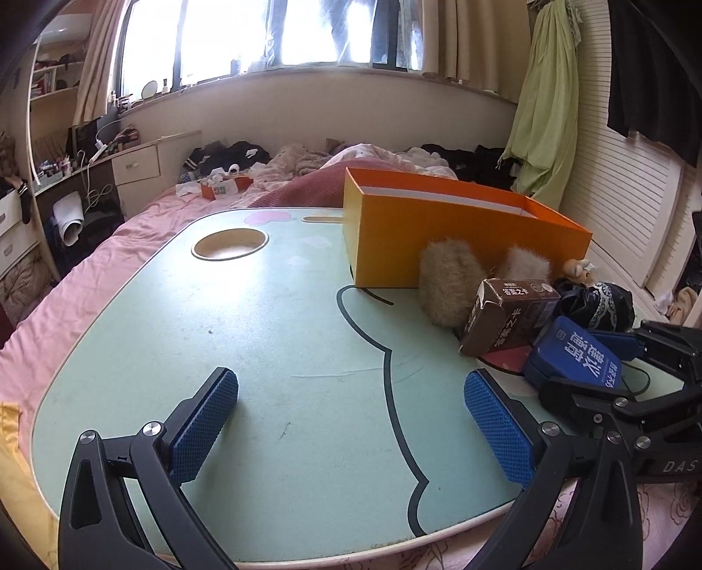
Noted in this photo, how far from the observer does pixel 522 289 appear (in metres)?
0.132

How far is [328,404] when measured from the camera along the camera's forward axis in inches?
4.51

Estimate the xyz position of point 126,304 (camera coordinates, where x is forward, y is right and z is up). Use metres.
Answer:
(0.158, -0.176, -0.007)

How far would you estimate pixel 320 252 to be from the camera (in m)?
0.242

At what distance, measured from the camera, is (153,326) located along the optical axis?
0.469ft

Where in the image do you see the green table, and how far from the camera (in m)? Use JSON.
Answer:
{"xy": [263, 329], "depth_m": 0.153}

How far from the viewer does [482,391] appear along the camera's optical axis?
0.305 ft

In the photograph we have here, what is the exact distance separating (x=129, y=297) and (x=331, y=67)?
57.25 inches

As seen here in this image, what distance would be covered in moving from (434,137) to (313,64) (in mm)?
770

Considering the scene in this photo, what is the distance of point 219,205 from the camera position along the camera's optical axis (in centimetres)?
91.0

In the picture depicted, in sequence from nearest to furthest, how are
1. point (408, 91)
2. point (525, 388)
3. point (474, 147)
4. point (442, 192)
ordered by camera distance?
point (525, 388) < point (442, 192) < point (408, 91) < point (474, 147)

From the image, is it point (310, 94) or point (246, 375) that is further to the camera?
point (310, 94)

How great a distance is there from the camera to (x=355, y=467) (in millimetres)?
90

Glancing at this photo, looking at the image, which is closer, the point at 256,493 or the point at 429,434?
the point at 256,493

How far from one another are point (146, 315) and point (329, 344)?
134 millimetres

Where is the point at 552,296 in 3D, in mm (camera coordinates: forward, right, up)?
(130, 122, -1)

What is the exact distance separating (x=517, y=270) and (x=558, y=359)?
74mm

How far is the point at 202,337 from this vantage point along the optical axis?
14.1 cm
